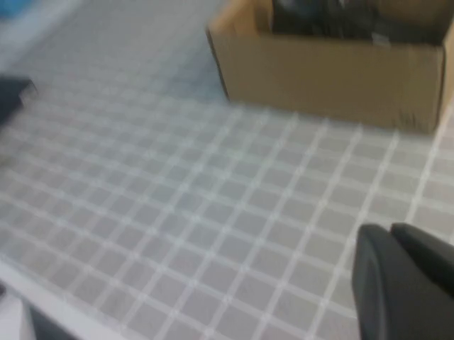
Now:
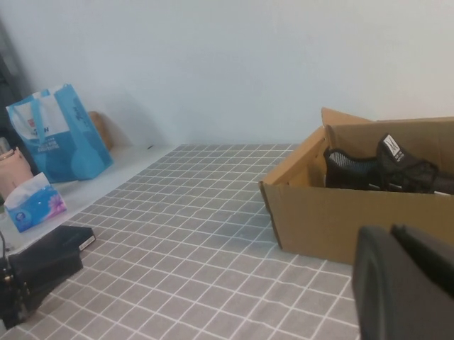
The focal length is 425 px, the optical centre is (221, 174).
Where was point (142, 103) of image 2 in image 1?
out of view
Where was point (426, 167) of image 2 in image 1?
[368, 9]
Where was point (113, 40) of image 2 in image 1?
out of view
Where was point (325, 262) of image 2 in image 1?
[269, 108]
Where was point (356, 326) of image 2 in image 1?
[295, 165]
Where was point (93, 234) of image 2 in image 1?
[32, 86]
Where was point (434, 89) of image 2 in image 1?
out of view
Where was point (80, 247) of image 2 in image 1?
[21, 100]
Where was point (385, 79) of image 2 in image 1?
out of view
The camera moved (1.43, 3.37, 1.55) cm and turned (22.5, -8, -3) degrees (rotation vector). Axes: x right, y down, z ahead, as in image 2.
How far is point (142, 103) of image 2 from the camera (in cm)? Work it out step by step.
Same point in image 1: out of view, so can't triangulate
Depth by eye ≈ 135.8 cm
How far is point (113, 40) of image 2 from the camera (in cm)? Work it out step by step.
Same point in image 1: out of view, so can't triangulate
Depth by eye ≈ 128.7 cm
